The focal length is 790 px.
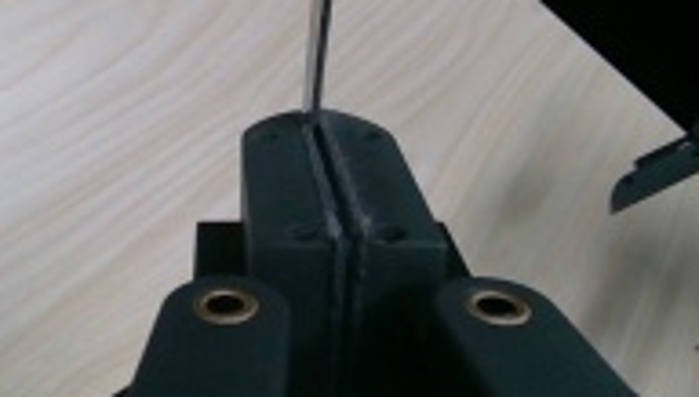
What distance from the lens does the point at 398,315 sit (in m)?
0.084

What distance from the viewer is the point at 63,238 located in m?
0.260

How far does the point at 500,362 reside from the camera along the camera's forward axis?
0.067 m

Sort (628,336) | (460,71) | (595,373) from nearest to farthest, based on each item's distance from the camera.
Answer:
(595,373), (628,336), (460,71)

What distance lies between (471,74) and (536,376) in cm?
39.0

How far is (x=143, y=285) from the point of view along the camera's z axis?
0.878ft

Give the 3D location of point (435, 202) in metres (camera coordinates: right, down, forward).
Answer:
(0.038, 0.001, 0.372)

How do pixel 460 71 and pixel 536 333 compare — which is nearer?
pixel 536 333

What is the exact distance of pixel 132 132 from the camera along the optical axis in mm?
298

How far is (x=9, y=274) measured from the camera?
24.3 centimetres

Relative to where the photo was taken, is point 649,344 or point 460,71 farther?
point 460,71

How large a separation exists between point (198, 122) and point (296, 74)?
0.219 ft

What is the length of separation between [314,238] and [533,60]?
0.427 metres

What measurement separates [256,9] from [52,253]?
17.3 centimetres

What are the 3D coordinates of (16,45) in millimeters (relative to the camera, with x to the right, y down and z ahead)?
(-129, -59, 289)

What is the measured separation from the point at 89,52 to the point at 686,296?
320 millimetres

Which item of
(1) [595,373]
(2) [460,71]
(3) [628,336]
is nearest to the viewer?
(1) [595,373]

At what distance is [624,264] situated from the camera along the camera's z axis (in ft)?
1.383

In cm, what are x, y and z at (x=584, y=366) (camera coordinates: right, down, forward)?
(1.8, 1.3, 6.8)

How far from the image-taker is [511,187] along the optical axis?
0.407m

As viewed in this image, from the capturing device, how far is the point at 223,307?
0.074 metres

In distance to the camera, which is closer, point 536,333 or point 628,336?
point 536,333

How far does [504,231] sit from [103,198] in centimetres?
19.4
